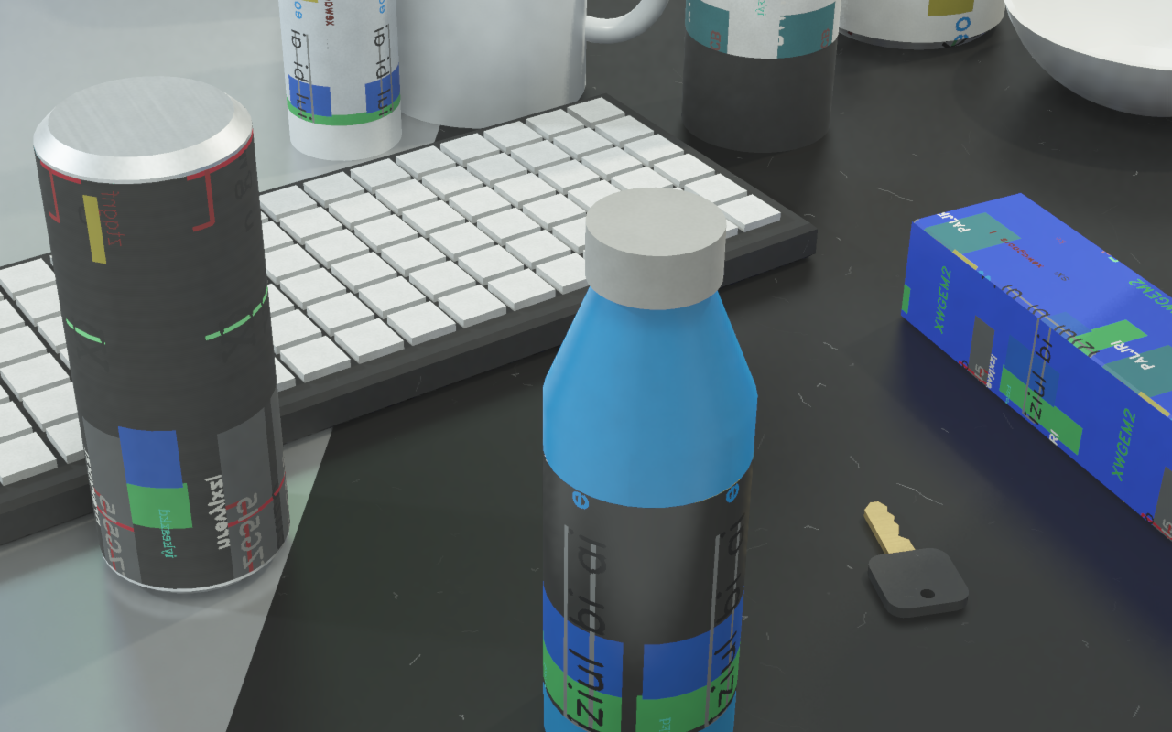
the key at (911, 572) vs the bottle at (646, 479) nearer:
bottle
distance from camera to the can at (168, 328) (cm):
47.5
farther target (the surface at (76, 351), the surface at (833, 362)):
surface at (833, 362)
camera depth of the surface at (57, 244) (cm):
47.3
Euclidean the key at (911, 572)–the bottle at (646, 479) (cm):
14.3
distance the can at (168, 328) to the surface at (316, 382) (cm):
11.6
